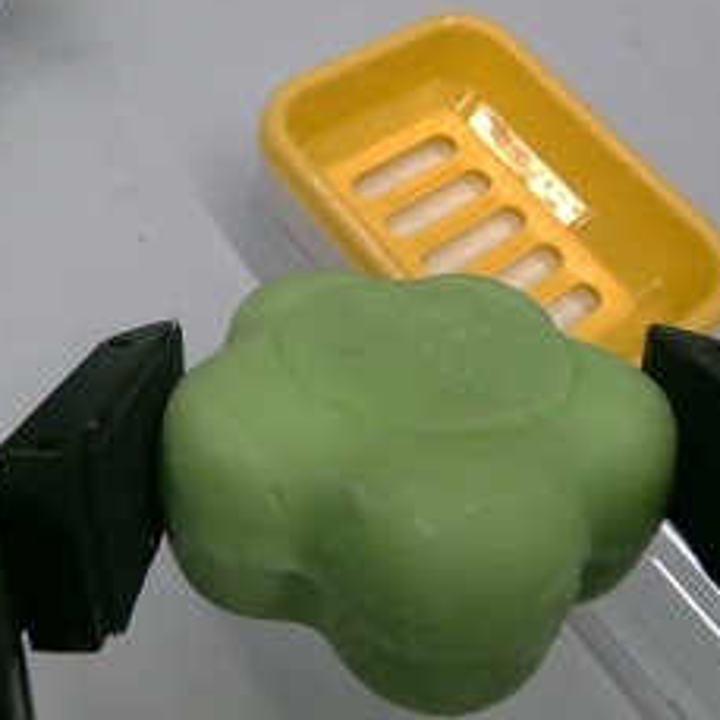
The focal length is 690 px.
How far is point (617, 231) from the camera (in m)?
0.211
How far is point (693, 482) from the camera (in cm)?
8.3
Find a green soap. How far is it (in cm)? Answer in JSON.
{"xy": [419, 448], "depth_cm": 7.0}
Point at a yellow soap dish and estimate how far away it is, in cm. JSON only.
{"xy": [451, 171], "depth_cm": 22.8}
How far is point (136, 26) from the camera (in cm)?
25.2
